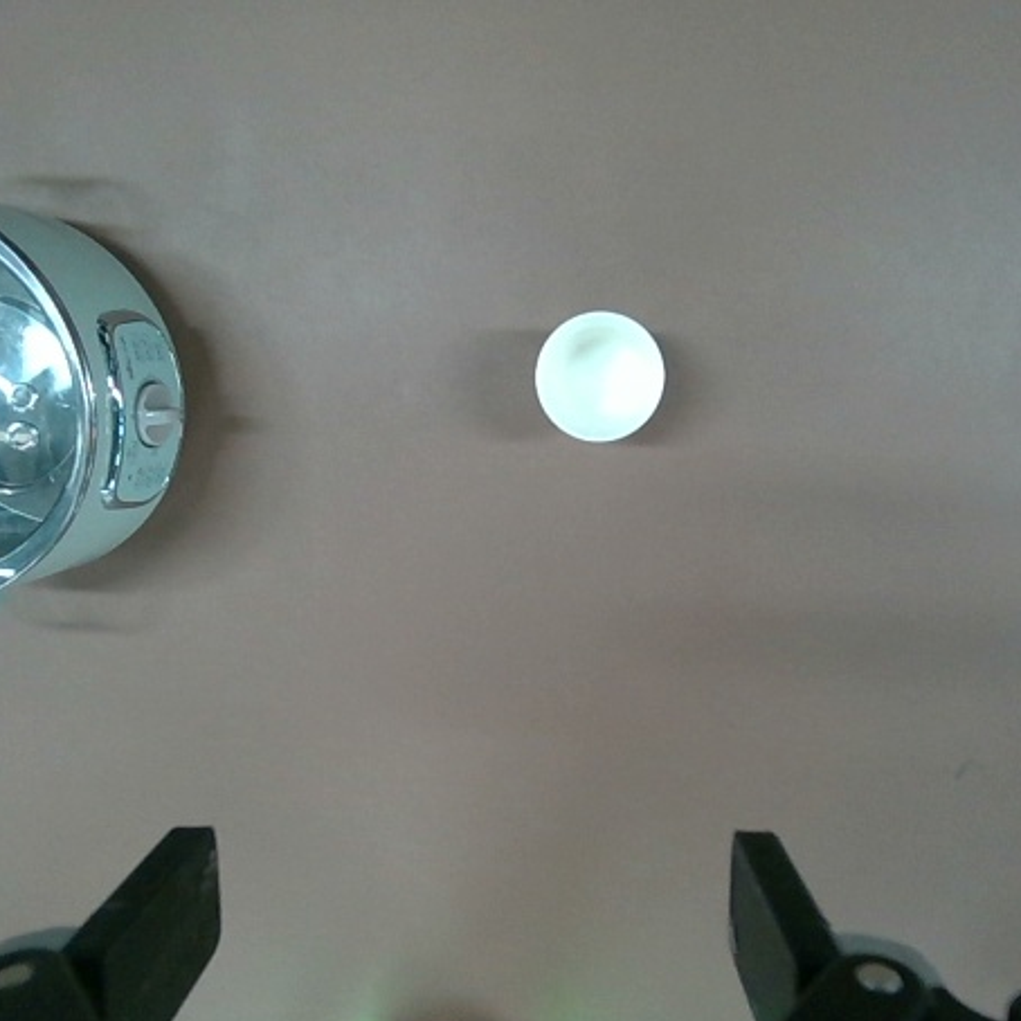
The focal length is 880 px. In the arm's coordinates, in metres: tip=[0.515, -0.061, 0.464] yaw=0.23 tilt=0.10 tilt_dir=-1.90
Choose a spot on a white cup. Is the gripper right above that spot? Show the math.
White cup: at (601, 376)
Spot straight below the gripper: (549, 522)
Gap right in the picture ≈ 0.036 m
Gap up in the picture ≈ 0.102 m
Picture right, in the arm's axes = (cos(yaw), sin(yaw)) = (cos(0.23), sin(0.23)) = (0.974, 0.228)
Picture up, in the arm's axes = (-sin(yaw), cos(yaw)) = (-0.228, 0.974)
Move = gap right × picture right + gap up × picture up = 0.036 × (0.974, 0.228) + 0.102 × (-0.228, 0.974) = (0.012, 0.108) m
Target = tip + move = (0.515, -0.061) + (0.012, 0.108) = (0.527, 0.047) m
Distance to move = √(0.012² + 0.108²) = 0.109 m
Lined up (within 0.02 m)? 0.109 ≥ 0.02, so no
